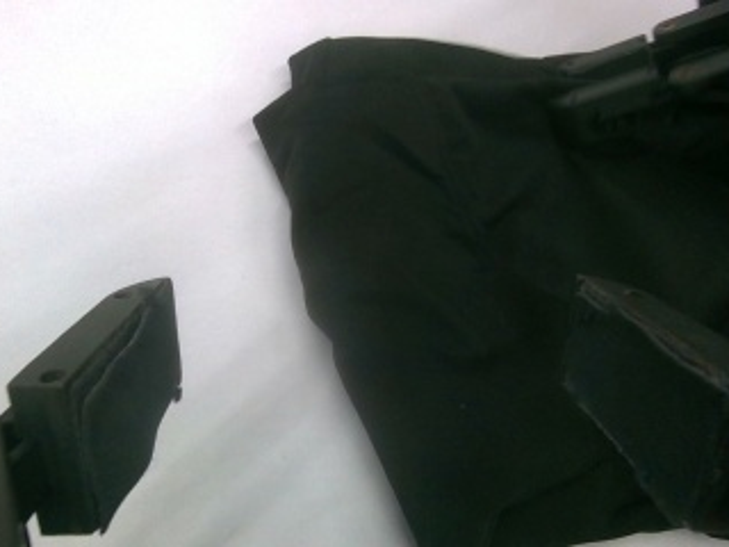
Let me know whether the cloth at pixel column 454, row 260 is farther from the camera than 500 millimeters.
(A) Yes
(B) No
(B) No
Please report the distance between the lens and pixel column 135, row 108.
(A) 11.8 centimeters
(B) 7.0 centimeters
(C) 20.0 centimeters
(C) 20.0 centimeters
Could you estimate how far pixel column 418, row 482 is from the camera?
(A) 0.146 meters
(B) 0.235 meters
(A) 0.146 meters
